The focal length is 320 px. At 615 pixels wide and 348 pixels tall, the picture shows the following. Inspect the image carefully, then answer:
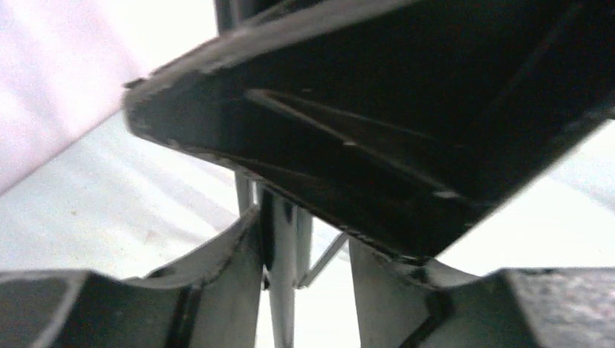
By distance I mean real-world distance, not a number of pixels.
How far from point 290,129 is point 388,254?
1.60 inches

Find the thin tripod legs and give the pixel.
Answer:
[284,290]

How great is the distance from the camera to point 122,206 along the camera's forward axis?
13.56 inches

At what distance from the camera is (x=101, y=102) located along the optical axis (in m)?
0.403

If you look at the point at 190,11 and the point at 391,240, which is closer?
the point at 391,240

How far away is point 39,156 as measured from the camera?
0.368m

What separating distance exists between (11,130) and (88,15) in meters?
0.146

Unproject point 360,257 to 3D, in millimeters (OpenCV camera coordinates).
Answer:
(19, 31, 117)

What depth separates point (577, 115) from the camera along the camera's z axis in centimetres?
4.8

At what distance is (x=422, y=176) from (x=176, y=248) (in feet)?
1.010

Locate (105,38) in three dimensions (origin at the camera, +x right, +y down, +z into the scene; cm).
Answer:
(-23.8, -15.9, 37.4)

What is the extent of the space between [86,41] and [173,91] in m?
0.391

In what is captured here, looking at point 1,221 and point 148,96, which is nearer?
point 148,96

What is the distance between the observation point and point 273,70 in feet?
0.191

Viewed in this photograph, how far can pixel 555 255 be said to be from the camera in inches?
12.59

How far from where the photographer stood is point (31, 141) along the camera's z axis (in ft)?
1.161

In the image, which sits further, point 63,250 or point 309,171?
point 63,250

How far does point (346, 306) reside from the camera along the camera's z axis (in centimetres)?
29.0
